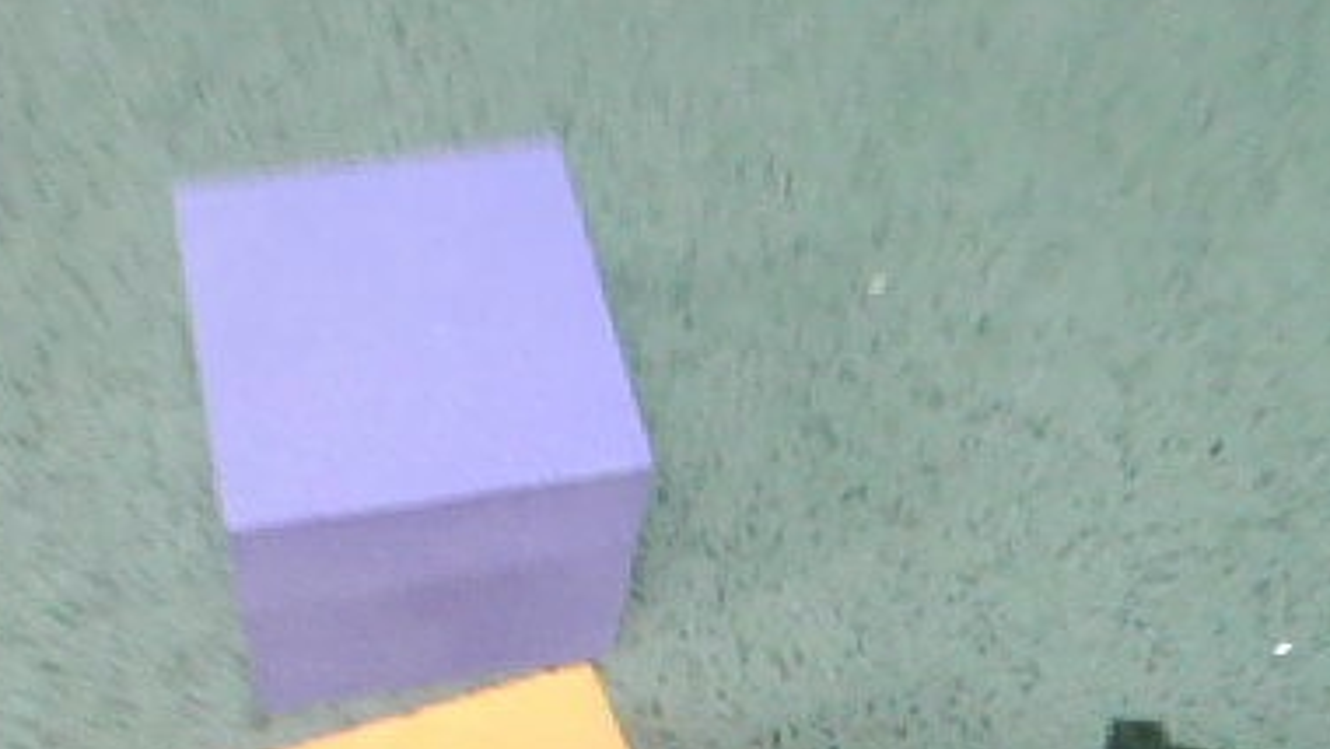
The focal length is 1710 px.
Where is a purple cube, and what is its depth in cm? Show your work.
Position in the image: (432, 456)
Opposite edges: (215, 450), (629, 384)
Size in the image = sqrt((629 - 215)^2 + (450 - 384)^2) = 419 px
Physical size ≈ 5.9 cm
Distance from the camera = focal length * physical size / size in the image = 1710 * 5.9 / 419 = 24.1 cm
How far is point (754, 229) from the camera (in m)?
0.339
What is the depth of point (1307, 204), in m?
0.345
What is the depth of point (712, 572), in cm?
29.8
